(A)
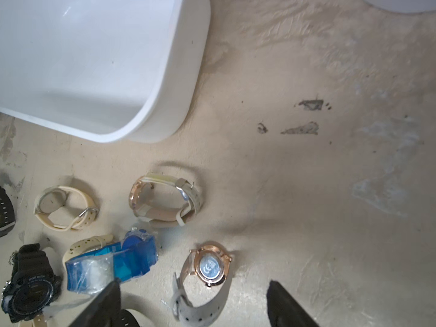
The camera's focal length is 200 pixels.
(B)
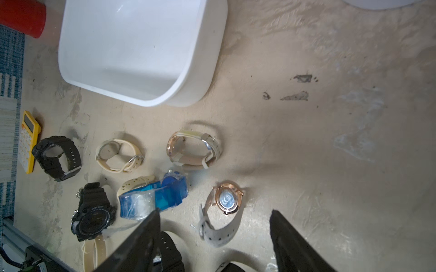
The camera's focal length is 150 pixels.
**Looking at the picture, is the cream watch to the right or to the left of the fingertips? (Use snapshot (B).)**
Left.

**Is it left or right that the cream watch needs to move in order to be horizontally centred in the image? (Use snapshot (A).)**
Right.

